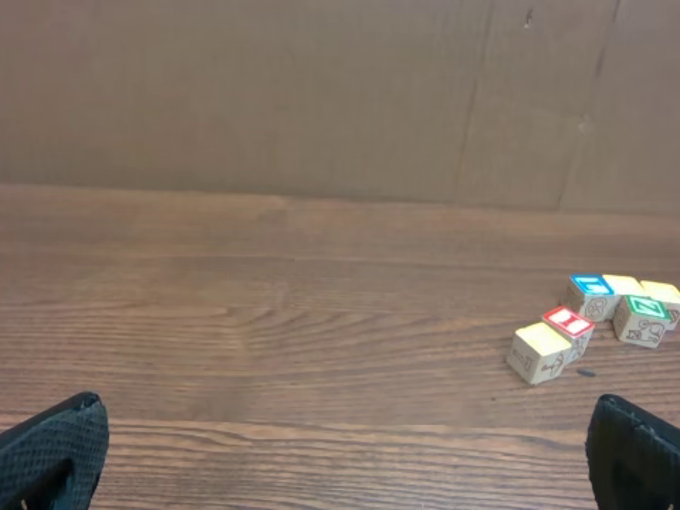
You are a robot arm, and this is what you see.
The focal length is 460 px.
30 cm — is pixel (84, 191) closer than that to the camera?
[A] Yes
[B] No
[B] No
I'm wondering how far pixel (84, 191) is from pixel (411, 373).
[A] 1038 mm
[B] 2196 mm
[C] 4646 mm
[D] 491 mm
[D] 491 mm
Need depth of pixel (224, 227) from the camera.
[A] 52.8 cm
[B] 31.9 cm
[A] 52.8 cm
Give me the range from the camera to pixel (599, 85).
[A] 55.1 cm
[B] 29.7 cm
[A] 55.1 cm
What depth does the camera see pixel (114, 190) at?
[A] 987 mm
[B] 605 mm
[B] 605 mm
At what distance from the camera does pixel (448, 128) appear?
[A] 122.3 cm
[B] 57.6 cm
[B] 57.6 cm
